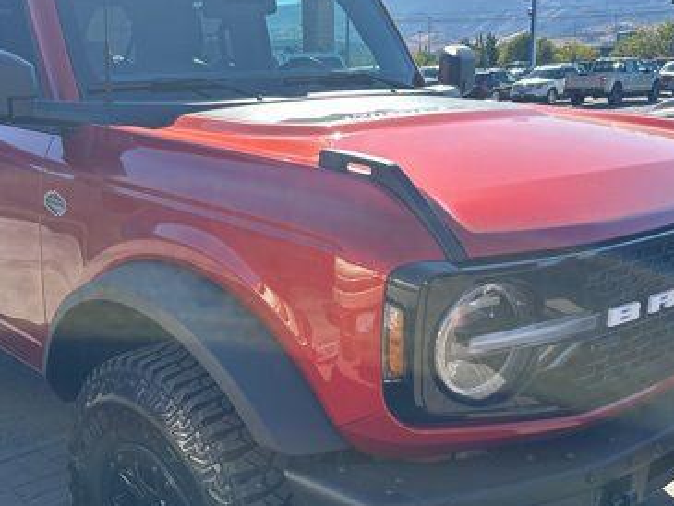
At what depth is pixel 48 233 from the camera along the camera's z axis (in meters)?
2.78

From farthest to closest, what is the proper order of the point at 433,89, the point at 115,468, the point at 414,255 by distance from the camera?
the point at 433,89 → the point at 115,468 → the point at 414,255

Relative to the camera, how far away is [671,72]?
38381 mm

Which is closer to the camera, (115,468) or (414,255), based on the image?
(414,255)

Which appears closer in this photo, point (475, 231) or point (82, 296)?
point (475, 231)

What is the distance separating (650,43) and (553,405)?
67.6 metres

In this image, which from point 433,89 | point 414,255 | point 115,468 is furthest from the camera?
point 433,89

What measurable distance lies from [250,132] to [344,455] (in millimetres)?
942

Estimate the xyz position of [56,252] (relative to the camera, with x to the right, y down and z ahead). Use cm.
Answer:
(-90, 0, 276)

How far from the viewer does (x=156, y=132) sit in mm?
2463

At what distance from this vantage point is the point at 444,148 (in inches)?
93.7

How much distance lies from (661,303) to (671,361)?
235 millimetres

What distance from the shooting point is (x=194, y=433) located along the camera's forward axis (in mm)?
2089

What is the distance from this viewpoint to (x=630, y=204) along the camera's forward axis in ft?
7.23

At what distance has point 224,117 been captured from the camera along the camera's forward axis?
2.60 m

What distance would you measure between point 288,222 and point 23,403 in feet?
9.84

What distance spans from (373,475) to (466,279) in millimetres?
477

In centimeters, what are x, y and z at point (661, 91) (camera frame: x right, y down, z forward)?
(1355, -672, 3802)

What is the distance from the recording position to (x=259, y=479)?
205 centimetres

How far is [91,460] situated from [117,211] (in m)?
0.73

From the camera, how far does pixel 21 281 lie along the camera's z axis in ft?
9.89

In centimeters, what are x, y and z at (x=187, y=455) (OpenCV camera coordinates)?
(-37, 49, 209)

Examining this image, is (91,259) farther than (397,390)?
Yes
